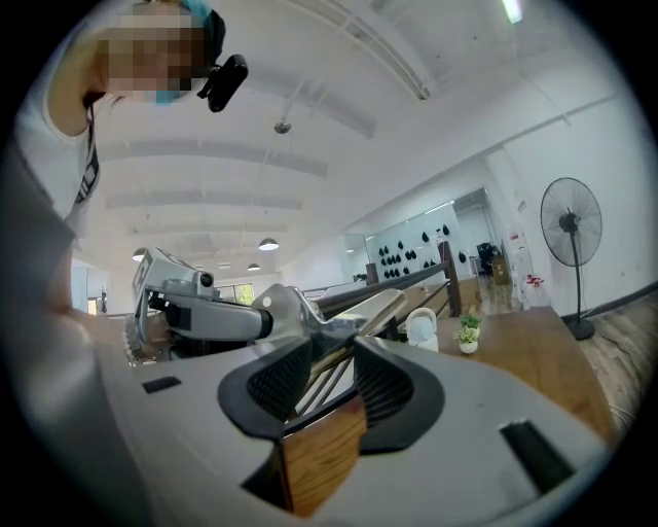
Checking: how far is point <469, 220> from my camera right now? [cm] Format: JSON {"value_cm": 297.3}
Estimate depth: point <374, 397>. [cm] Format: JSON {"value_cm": 7.3}
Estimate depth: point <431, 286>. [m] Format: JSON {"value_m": 3.127}
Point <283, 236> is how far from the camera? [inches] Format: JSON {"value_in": 212.4}
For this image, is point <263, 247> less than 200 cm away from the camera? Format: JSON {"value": false}
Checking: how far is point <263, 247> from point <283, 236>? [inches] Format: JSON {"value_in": 71.5}
